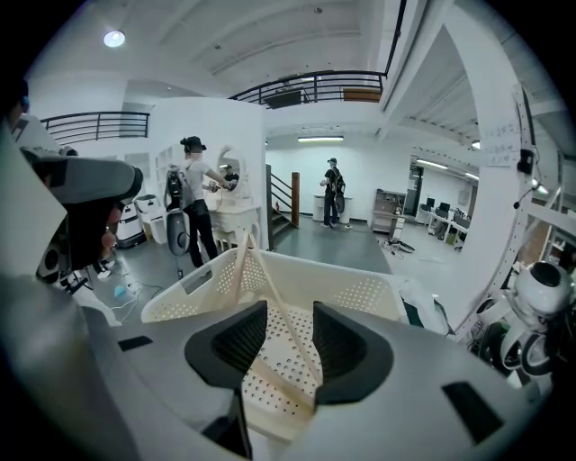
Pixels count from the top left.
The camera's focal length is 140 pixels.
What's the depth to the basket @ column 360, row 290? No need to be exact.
Somewhere near 25 centimetres.
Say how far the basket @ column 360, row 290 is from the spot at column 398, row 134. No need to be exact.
About 461 centimetres, straight-line.
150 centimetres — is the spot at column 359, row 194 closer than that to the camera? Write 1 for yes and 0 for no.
0
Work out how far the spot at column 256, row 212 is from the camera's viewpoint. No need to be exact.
Approximately 173 centimetres.
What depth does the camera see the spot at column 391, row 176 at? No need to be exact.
309 centimetres, roughly.
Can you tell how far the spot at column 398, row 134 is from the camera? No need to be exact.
Roughly 256 centimetres from the viewpoint.
